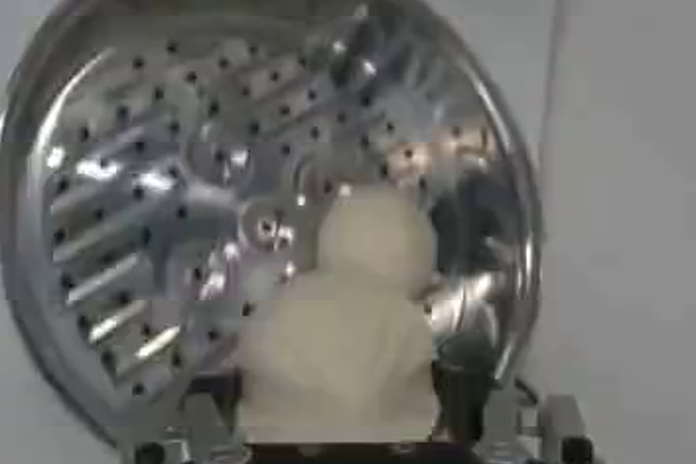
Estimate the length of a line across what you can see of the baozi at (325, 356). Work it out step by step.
True size ≈ 6.2 cm
Edge pixels: (239, 356), (432, 356)
Apparent size = 432 - 239 = 193 px
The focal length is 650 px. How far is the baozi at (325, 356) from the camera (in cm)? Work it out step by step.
Depth = focal length * true size / apparent size = 650 * 6.2 / 193 = 20.9 cm
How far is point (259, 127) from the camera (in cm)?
40.4
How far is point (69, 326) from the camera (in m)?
0.329
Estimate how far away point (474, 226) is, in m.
0.396
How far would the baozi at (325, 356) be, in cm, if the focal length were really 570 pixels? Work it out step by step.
Depth = focal length * true size / apparent size = 570 * 6.2 / 193 = 18.3 cm
